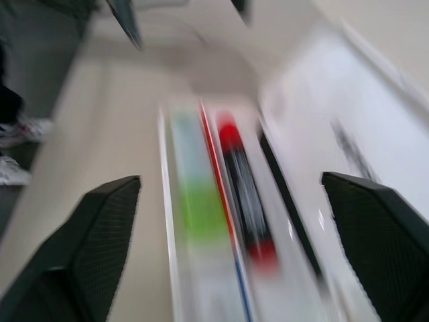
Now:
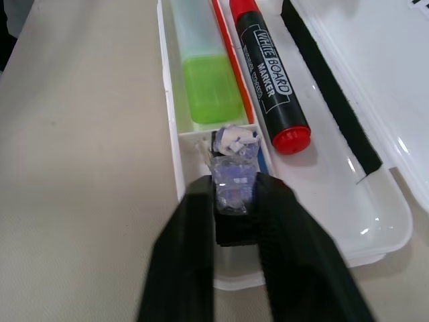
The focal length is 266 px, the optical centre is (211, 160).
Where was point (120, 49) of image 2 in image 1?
[126, 143]
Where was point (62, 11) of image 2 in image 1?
[80, 106]
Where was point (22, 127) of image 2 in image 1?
[42, 210]
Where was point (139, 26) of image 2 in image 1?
[142, 123]
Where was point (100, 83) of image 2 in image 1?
[109, 173]
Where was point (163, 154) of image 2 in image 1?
[158, 239]
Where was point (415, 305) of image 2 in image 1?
out of view
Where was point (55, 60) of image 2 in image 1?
[72, 150]
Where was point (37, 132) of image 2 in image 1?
[55, 215]
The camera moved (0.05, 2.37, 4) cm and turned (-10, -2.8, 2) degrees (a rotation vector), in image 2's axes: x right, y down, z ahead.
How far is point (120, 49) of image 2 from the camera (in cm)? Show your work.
In image 1: (126, 143)
Lens distortion: small
Without the rotation = (126, 143) rotated by (10, 2.8, -2) degrees = (137, 99)
Parallax in y = 99 - 49 = 50 px
Pixels from centre = 99 - 160 = -61 px
Depth = (focal length · move down - pixels from centre · move ahead) / parallax = (266 · 2.37 - (-61) · 4) / 50 = (630.42 - (-244)) / 50 = 874.42 / 50 = 17.5 cm
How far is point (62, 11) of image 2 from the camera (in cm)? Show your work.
In image 1: (80, 106)
Lens distortion: small
Without the rotation = (80, 106) rotated by (10, 2.8, -2) degrees = (87, 62)
Parallax in y = 62 - 11 = 51 px
Pixels from centre = 62 - 160 = -98 px
Depth = (focal length · move down - pixels from centre · move ahead) / parallax = (266 · 2.37 - (-98) · 4) / 51 = (630.42 - (-392)) / 51 = 1022.42 / 51 = 20.0 cm
